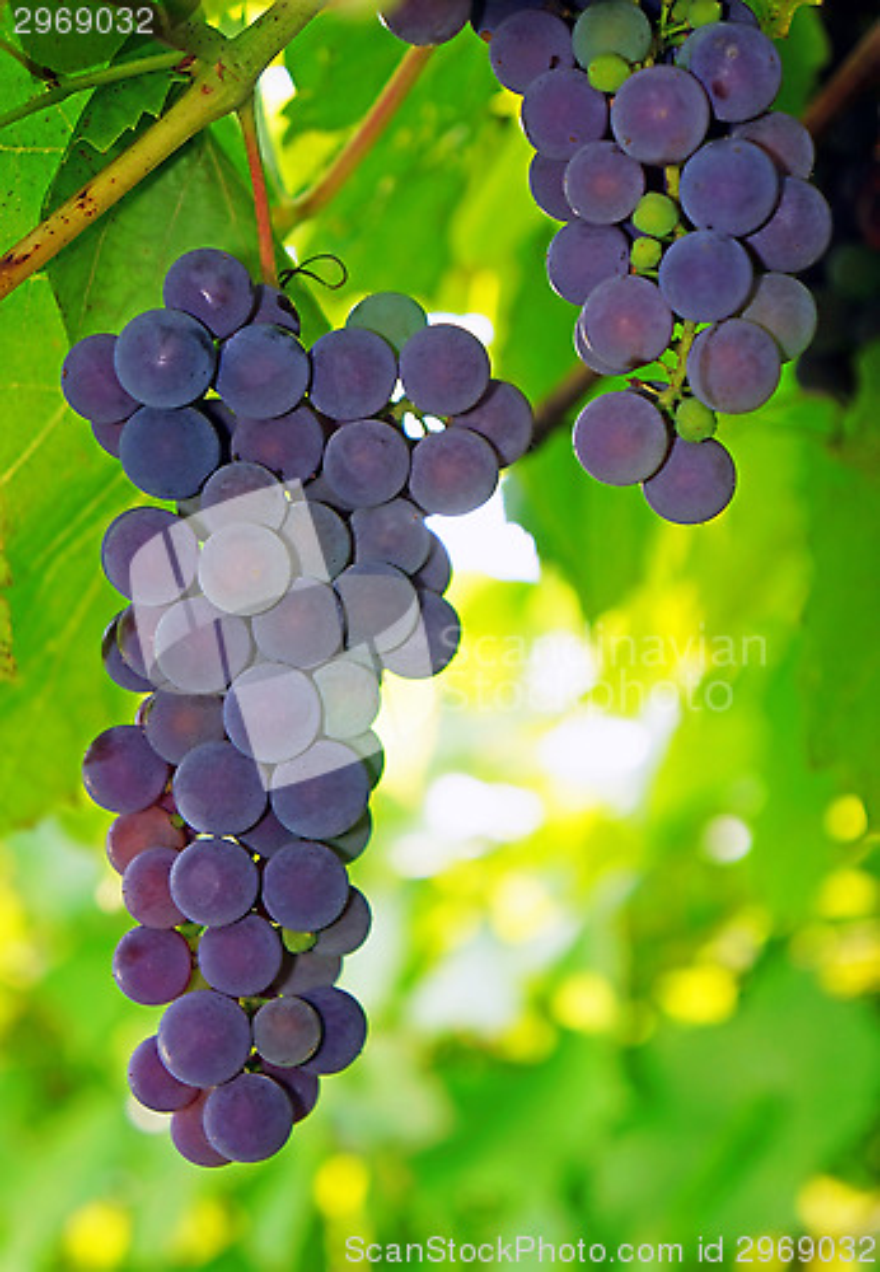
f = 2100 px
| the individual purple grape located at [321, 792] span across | 1.4 centimeters. |
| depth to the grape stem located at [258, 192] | 35.9 centimeters. |
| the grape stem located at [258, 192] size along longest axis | 3.1 centimeters. |
